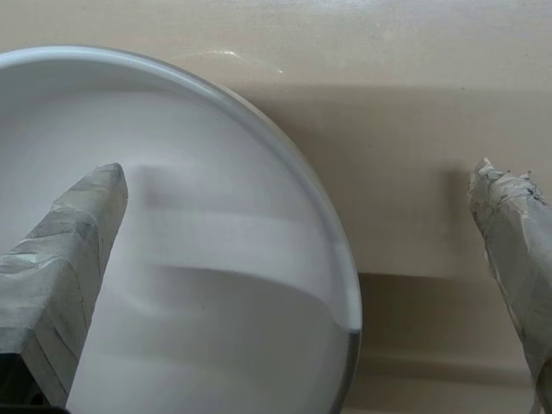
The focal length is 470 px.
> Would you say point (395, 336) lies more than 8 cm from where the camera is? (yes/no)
yes
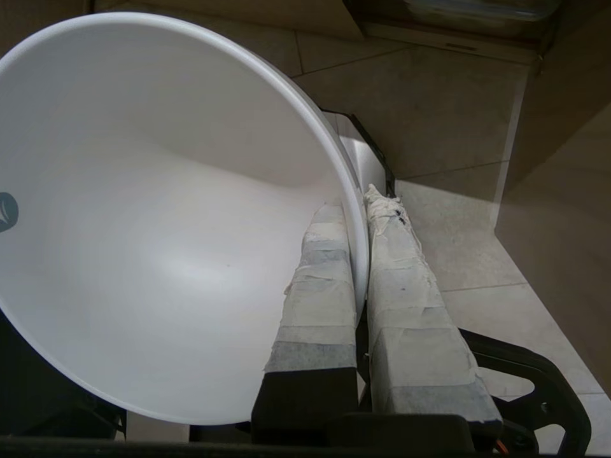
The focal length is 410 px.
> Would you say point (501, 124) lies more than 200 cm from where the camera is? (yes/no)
no
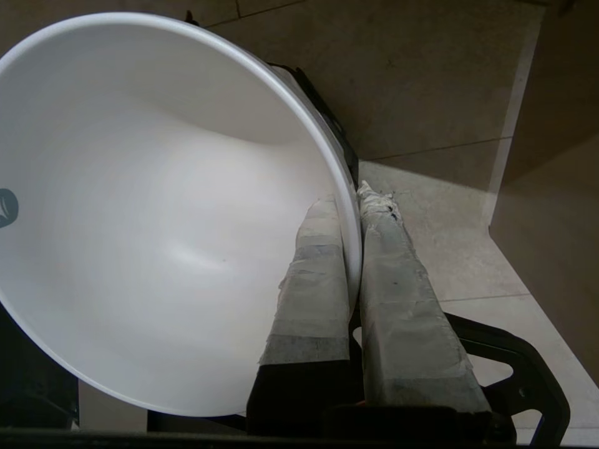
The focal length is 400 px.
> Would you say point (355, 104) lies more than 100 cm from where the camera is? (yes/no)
no
